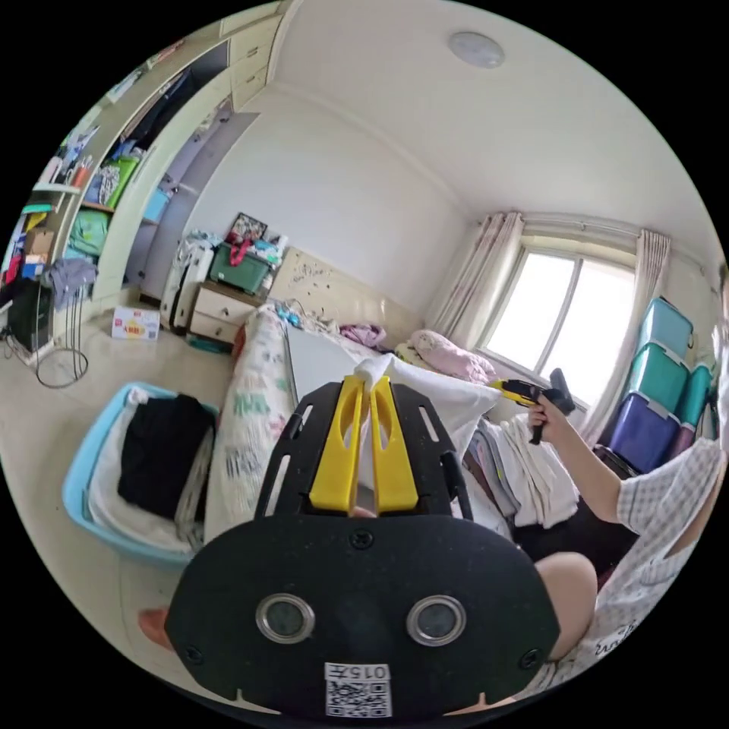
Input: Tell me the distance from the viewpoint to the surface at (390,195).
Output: I'd say 201.7 cm.
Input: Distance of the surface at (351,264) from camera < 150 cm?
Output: no
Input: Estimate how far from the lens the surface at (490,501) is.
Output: It's roughly 53.2 cm from the lens.
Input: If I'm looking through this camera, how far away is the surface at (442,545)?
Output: Around 4.2 cm.
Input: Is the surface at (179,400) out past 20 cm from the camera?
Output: yes
